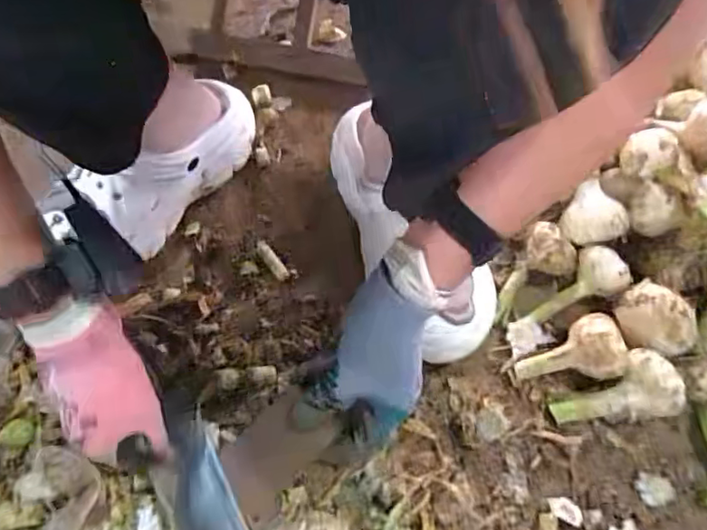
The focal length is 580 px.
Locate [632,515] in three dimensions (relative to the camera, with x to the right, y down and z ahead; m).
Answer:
(0.229, 0.207, 0.491)

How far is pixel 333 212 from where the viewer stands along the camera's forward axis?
606mm

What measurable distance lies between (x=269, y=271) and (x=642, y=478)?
37.7 cm

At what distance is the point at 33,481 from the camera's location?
0.428 metres

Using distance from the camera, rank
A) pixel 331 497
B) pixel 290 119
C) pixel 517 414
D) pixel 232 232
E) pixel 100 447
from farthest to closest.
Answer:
pixel 290 119 → pixel 232 232 → pixel 517 414 → pixel 331 497 → pixel 100 447

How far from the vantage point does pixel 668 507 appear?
496 millimetres

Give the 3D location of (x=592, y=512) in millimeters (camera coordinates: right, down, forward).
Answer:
(197, 204, 490)

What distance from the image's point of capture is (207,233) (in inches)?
22.78

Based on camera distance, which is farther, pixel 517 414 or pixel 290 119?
pixel 290 119

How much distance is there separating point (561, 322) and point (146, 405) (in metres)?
0.377

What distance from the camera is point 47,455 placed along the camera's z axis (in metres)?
0.437

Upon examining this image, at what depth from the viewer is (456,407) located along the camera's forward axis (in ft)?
1.670

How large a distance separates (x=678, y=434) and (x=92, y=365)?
49.3 cm

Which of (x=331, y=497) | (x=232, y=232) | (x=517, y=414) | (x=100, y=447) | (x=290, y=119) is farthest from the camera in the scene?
(x=290, y=119)

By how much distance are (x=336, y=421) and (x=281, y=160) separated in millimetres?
303

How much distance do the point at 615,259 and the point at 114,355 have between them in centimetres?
44.0

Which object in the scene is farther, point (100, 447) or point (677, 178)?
point (677, 178)

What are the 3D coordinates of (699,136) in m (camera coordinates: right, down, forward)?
(0.339, -0.127, 0.575)

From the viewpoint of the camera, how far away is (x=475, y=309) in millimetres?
500

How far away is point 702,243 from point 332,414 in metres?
0.367

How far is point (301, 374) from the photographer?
488 mm

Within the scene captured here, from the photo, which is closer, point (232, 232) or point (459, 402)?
point (459, 402)

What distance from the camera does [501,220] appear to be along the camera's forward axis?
0.369 meters
